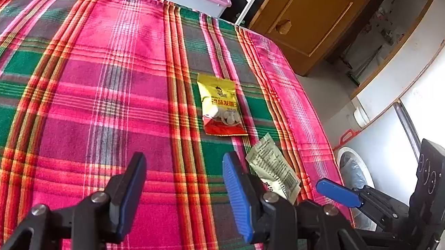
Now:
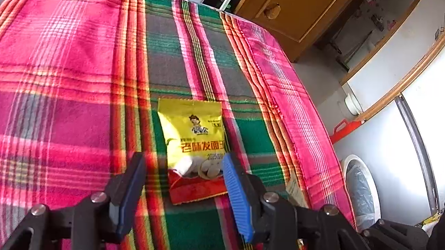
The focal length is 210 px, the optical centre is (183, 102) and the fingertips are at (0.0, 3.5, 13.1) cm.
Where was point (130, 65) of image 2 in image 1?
[176, 56]
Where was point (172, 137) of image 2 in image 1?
[206, 95]
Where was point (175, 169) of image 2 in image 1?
[207, 114]
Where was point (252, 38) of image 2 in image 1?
[259, 46]
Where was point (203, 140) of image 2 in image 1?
[224, 99]
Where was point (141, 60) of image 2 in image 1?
[182, 54]
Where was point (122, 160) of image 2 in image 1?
[175, 108]
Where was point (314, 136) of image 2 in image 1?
[306, 118]
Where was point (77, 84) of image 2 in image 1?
[144, 63]
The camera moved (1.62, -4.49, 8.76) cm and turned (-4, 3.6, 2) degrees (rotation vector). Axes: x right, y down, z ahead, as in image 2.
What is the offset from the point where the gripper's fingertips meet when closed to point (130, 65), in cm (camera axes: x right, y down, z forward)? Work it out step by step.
In image 1: (176, 56)
Lens distortion: small
Without the rotation = (176, 56) rotated by (4, -3.6, -2) degrees = (161, 41)
Shift in x = 161 - 130 = 31 px
Pixels from centre = 161 - 183 = -22 px
Depth = (focal length * move right - pixels from centre * move ahead) / shift = (210 * 1.62 - (-22) * 8.76) / 31 = (340.2 - (-192.72)) / 31 = 532.92 / 31 = 17.2 cm
Right of the camera ≈ -4.5 cm
Down from the camera ≈ -3.1 cm
Offset = (right, down, depth) - fingertips = (-4.5, -3.1, 17.2) - (0.0, 3.5, 13.1) = (-4.5, -6.6, 4.1) cm
Between the fingers? no
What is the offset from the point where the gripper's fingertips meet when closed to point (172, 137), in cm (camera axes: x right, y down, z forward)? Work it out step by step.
In image 1: (206, 95)
Lens distortion: small
Without the rotation = (206, 95) rotated by (4, -3.6, -2) degrees = (192, 80)
Shift in y = 80 - 137 = -57 px
Pixels from centre = 80 - 102 = -22 px
Depth = (focal length * move down - pixels from centre * move ahead) / shift = (210 * (-4.49) - (-22) * 8.76) / (-57) = (-942.9 - (-192.72)) / (-57) = -750.18 / (-57) = 13.2 cm
Right of the camera = (x - centre x) * depth / focal length = (172 - 183) * 13.2 / 210 = -0.7 cm
Down from the camera = (y - centre y) * depth / focal length = (137 - 102) * 13.2 / 210 = 2.2 cm
Offset = (right, down, depth) - fingertips = (-0.7, 2.2, 13.2) - (0.0, 3.5, 13.1) = (-0.7, -1.3, 0.1) cm
Between the fingers? maybe
